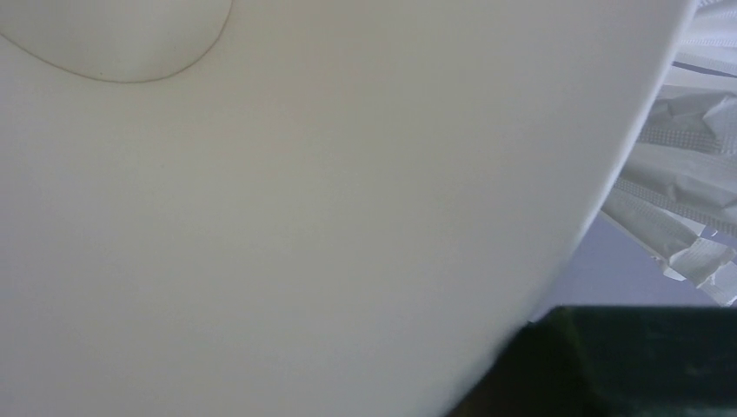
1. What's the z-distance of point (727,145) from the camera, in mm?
88 mm.
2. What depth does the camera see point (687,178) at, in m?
0.096 m.
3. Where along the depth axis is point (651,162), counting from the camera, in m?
0.102 m.
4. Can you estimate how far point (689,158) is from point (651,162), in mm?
9 mm.
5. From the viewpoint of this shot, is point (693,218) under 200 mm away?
Yes.
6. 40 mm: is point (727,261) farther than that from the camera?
Yes.
